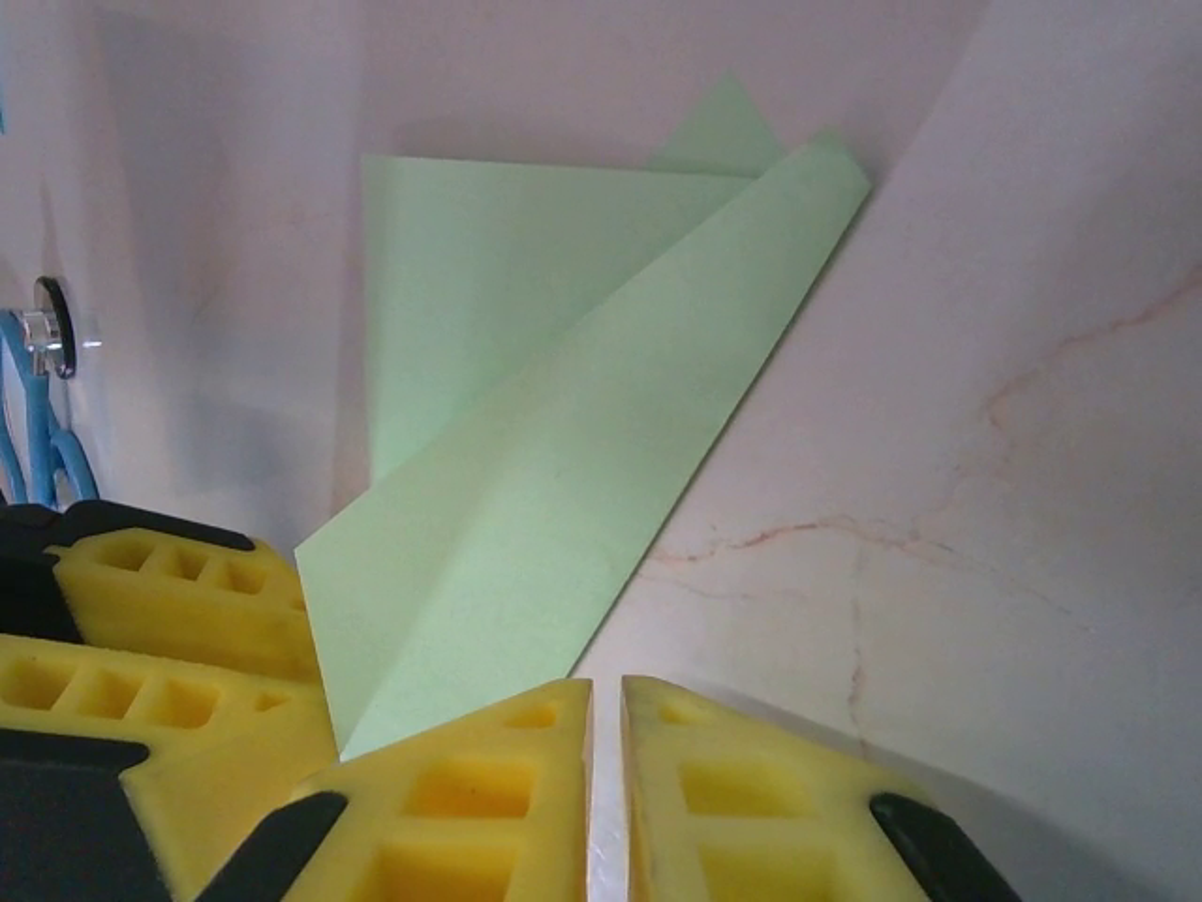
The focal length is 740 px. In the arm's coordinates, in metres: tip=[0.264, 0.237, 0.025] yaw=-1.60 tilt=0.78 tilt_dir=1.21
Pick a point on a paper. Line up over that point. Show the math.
Paper: pixel (461, 587)
Where the gripper would land: (678, 672)
Gap right in the picture ≈ -0.043 m
Gap up in the picture ≈ 0.002 m
Picture right, in the arm's axes = (cos(yaw), sin(yaw)) = (cos(-1.60), sin(-1.60)) = (-0.029, -1.000)
Picture up, in the arm's axes = (-sin(yaw), cos(yaw)) = (1.000, -0.029)
Move = gap right · picture right + gap up · picture up = -0.043 · (-0.029, -1.000) + 0.002 · (1.000, -0.029) = (0.003, 0.043) m
New position = tip + move = (0.264, 0.237) + (0.003, 0.043) = (0.267, 0.280) m
Length of the move = √(0.003² + 0.043²) = 0.043 m
Lined up before moving (within 0.02 m)? 0.043 ≥ 0.02, so no
